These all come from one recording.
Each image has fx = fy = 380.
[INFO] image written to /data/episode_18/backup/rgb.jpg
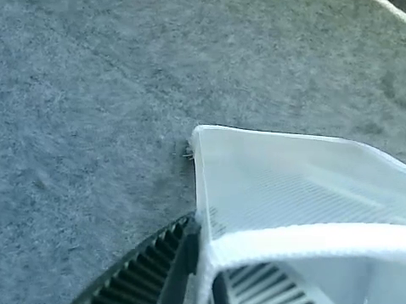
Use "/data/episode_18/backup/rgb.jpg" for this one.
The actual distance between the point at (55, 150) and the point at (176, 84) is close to 10.9cm.
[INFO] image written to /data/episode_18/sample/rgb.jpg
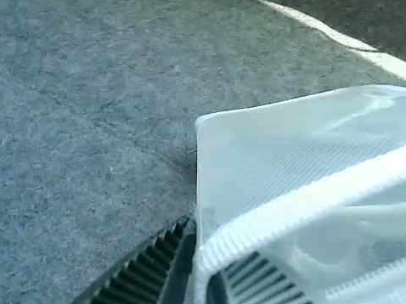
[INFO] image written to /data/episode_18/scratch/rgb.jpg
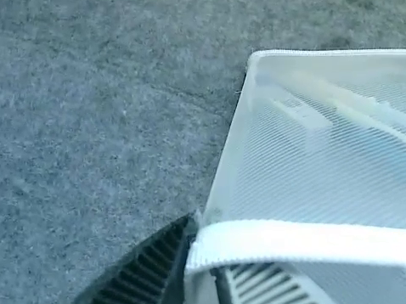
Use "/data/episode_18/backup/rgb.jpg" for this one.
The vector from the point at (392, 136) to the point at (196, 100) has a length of 16.2cm.
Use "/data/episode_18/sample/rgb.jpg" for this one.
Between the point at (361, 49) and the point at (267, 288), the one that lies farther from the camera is the point at (361, 49).
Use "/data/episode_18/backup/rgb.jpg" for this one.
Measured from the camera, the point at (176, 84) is 32.3cm away.
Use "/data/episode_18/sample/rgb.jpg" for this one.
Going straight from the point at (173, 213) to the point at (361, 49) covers 24.3cm.
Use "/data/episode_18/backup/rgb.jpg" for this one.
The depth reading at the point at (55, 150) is 29.8cm.
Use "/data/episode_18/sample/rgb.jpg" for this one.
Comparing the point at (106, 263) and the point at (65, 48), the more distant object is the point at (65, 48).
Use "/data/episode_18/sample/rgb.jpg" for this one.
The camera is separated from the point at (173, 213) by 29.2cm.
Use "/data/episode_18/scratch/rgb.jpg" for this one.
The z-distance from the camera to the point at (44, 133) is 29.4cm.
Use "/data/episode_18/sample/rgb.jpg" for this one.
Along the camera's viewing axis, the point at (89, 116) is 32.7cm out.
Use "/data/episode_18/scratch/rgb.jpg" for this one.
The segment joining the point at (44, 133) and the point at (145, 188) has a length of 8.9cm.
